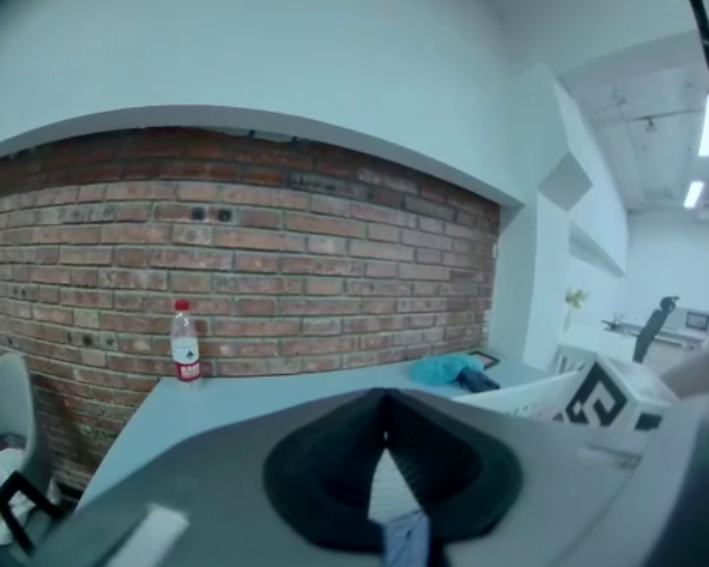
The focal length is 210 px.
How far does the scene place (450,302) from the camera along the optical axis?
79.0 centimetres

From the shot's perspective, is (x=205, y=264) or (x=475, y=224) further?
(x=475, y=224)

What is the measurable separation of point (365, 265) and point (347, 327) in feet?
0.66

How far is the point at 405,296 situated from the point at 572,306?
142.3 centimetres

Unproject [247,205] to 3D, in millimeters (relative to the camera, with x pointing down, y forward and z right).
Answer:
(-207, 529, -288)

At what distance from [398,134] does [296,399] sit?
2.437ft

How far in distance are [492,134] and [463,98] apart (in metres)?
0.19

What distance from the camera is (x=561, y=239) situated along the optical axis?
0.76 metres

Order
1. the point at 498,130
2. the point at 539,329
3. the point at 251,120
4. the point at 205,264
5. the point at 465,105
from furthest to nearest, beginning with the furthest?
1. the point at 539,329
2. the point at 498,130
3. the point at 465,105
4. the point at 205,264
5. the point at 251,120

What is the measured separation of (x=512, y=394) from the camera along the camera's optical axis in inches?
7.02

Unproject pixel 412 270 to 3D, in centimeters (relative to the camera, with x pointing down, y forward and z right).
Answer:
(-4.7, 71.5, 19.9)

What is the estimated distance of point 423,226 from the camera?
0.71m

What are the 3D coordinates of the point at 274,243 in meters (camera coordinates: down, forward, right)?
(-0.109, 0.563, -0.219)

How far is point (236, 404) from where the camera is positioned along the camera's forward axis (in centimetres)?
44.4

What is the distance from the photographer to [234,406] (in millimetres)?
433

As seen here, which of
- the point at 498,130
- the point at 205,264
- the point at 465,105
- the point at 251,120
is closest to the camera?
the point at 251,120

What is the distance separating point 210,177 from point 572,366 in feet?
8.70

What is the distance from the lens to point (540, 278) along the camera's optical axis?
0.71 m

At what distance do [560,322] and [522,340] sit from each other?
1.283 ft

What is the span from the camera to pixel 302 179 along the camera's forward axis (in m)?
0.57

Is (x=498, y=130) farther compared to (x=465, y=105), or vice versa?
(x=498, y=130)

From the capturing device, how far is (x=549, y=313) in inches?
30.05

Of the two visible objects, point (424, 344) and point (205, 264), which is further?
point (424, 344)
